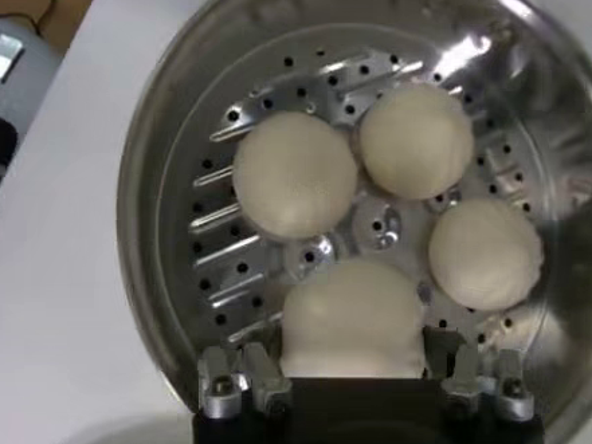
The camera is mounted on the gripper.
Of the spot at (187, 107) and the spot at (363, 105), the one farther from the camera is the spot at (363, 105).
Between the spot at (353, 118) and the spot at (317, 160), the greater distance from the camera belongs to the spot at (353, 118).
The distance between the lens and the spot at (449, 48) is 31.1 centimetres.
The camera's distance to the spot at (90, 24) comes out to 44.8 centimetres.
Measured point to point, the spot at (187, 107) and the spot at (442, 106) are 15.9 centimetres apart.
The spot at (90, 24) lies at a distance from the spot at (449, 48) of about 34.1 centimetres.
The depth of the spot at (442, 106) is 28.3 centimetres.
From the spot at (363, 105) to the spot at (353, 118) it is 1.2 centimetres.
